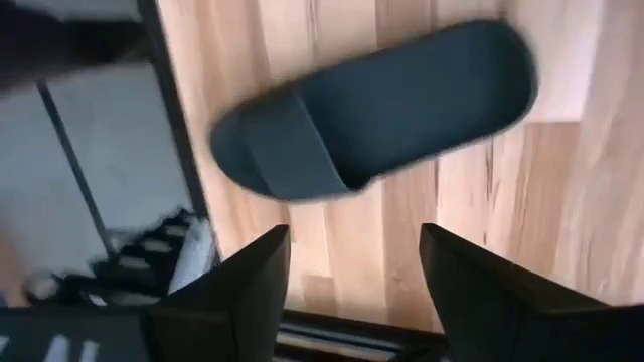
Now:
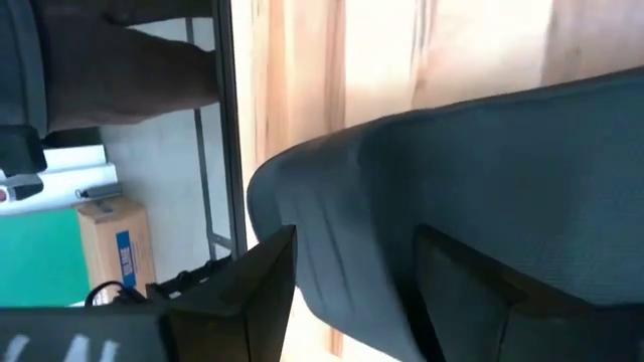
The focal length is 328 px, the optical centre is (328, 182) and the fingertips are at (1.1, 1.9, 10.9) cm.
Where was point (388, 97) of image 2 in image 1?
[298, 57]
